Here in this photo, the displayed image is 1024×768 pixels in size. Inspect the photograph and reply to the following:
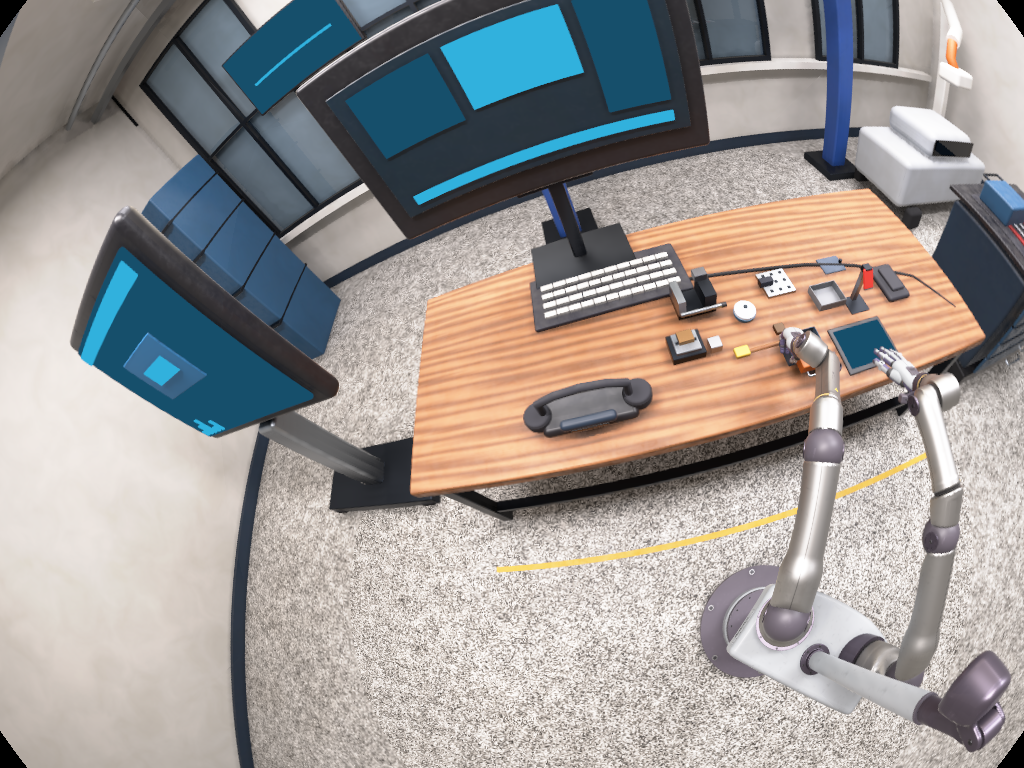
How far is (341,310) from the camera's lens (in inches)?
146.30

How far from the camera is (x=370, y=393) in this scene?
9.350 feet

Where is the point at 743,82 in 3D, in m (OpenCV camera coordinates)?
(2.093, -2.726, 2.113)

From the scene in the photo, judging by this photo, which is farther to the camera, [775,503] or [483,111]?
[775,503]

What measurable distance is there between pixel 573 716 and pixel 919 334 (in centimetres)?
220.7

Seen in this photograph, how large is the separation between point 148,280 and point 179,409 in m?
0.97

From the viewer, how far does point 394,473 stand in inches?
88.33

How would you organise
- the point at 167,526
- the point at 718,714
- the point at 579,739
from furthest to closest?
1. the point at 167,526
2. the point at 579,739
3. the point at 718,714

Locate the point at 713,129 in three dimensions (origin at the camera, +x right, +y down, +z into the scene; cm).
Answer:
(191.0, -241.3, 259.3)

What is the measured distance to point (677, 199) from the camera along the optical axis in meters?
2.63

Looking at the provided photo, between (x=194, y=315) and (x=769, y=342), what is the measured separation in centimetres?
189.1

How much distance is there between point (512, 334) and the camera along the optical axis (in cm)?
149.7

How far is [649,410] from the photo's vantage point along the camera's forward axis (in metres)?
1.12

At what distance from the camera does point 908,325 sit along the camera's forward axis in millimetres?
810

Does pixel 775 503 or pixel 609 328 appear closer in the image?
pixel 609 328

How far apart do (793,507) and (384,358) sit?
302.4cm

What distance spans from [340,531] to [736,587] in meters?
2.44

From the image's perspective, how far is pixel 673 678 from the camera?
47.58 inches

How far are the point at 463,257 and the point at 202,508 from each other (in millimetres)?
3276

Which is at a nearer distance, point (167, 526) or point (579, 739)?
point (579, 739)

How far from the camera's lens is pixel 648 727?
1.11 metres

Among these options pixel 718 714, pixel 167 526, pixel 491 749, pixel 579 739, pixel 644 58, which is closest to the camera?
pixel 644 58

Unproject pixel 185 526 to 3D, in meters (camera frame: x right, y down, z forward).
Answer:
(-2.681, 1.170, 2.067)
